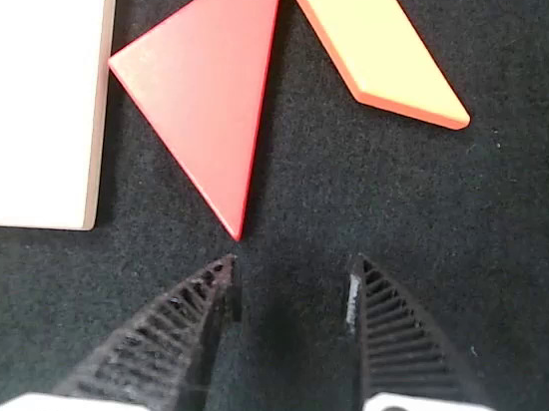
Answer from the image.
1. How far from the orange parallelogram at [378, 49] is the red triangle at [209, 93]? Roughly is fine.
2 inches
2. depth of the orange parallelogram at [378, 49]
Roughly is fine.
6 inches
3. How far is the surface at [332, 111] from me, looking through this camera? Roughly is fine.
6 inches
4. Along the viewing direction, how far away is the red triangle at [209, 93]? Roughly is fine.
6 inches
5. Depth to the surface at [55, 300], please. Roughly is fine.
6 inches
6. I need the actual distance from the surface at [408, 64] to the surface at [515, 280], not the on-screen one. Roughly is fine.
3 inches
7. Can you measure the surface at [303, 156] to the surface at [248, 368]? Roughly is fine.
3 inches
